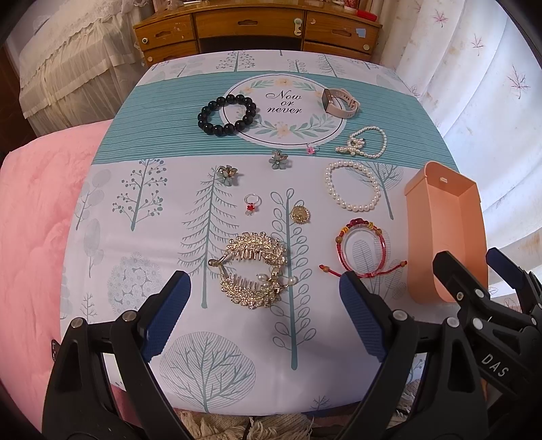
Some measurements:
Prompt: Measure how far the spot at pixel column 118, row 88 and the spot at column 252, row 269 are from each other.
Response: 126.2 cm

Prompt: Depth-wise, which is further back, the spot at column 340, row 101 or the tree-print tablecloth at column 135, row 237?
Response: the spot at column 340, row 101

Prompt: In terms of distance to the camera, which is greater: the spot at pixel column 378, row 215 or the spot at pixel column 294, row 149?
Response: the spot at pixel column 294, row 149

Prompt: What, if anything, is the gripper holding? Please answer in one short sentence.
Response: The gripper is not holding anything.

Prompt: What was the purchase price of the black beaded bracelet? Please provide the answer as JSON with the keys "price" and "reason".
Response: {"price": null, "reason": "The price cannot be determined from the photo."}

Prompt: How much distance separates the camera from the spot at column 300, row 214?
Response: 21.2 cm

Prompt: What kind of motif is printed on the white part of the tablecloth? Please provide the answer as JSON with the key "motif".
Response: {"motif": "trees and leafy plants"}

